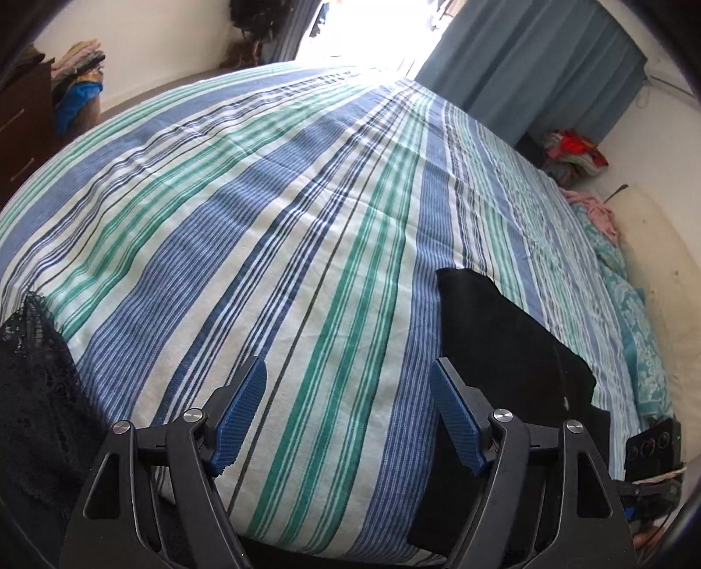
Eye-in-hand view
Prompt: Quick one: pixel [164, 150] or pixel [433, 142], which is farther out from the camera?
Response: Looks like pixel [433, 142].

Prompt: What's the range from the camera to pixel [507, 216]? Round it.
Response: 53 centimetres.

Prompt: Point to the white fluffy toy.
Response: I can't answer that: there isn't a white fluffy toy in the photo.

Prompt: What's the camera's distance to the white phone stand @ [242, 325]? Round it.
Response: I can't answer that: there isn't a white phone stand in the photo.

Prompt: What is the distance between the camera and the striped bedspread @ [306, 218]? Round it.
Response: About 25 centimetres.

